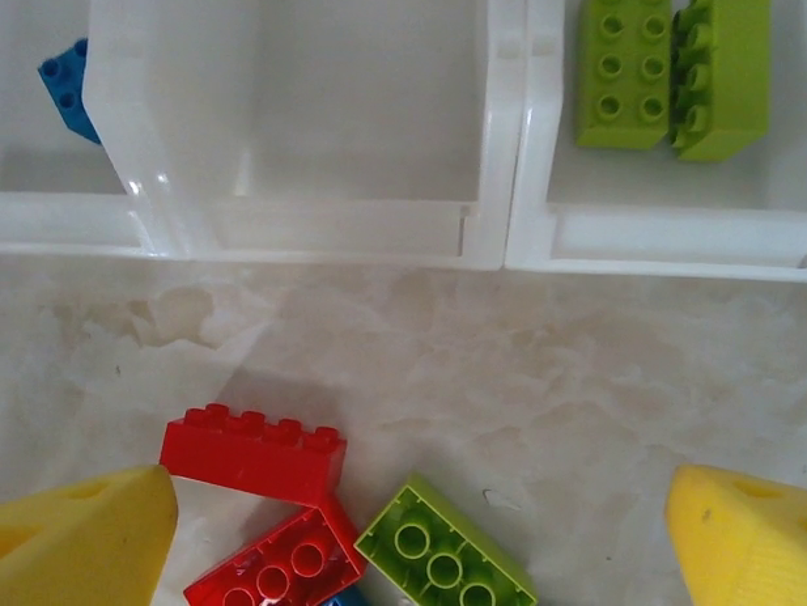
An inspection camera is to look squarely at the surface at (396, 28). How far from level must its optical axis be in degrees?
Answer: 89
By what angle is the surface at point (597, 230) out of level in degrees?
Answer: 44
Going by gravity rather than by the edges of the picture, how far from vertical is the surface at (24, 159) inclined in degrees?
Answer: 89
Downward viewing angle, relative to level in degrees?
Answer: 83
